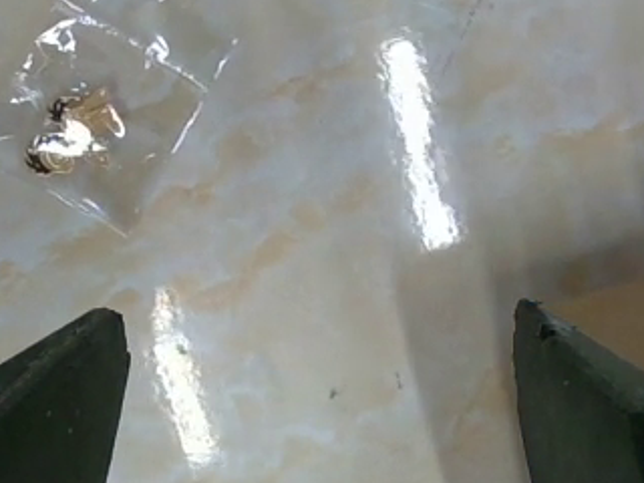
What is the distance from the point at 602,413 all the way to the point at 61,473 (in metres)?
0.075

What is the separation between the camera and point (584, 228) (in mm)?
283

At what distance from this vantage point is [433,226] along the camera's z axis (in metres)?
0.269

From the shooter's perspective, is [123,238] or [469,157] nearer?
[123,238]

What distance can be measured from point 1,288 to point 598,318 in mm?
183

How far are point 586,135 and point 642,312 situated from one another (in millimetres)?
69

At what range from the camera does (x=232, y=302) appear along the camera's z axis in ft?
0.840

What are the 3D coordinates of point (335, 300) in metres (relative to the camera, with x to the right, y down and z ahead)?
(0.004, 0.020, 0.265)

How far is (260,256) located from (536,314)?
0.432 ft

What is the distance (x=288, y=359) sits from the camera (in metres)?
0.265

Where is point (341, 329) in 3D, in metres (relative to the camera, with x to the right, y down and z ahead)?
(0.006, 0.030, 0.268)

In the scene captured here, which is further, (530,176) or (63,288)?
(530,176)

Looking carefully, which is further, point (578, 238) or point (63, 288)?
point (578, 238)

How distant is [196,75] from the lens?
9.41 inches

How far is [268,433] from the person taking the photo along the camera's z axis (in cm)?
26.8

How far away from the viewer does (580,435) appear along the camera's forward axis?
0.360ft

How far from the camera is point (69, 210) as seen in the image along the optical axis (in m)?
0.238
